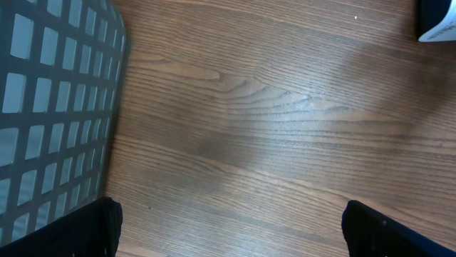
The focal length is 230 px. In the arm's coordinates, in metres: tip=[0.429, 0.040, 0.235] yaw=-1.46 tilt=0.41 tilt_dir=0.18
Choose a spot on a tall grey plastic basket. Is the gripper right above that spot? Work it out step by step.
Tall grey plastic basket: pixel (65, 39)
Spot straight below the gripper: (232, 144)
Gap right in the picture ~ -0.139 m
Gap up in the picture ~ 0.102 m
Picture right, in the arm's axes = (cos(yaw), sin(yaw)) = (cos(-1.46), sin(-1.46)) = (0.111, -0.994)
Picture up, in the arm's axes = (-sin(yaw), cos(yaw)) = (0.994, 0.111)
Move = gap right * picture right + gap up * picture up = -0.139 * (0.111, -0.994) + 0.102 * (0.994, 0.111) = (0.086, 0.149) m
Target = tip + move = (0.429, 0.040) + (0.086, 0.149) = (0.515, 0.189) m
Length of the move = sqrt(0.086**2 + 0.149**2) = 0.172 m
Lined up (within 0.02 m)? 0.172 >= 0.02, so no
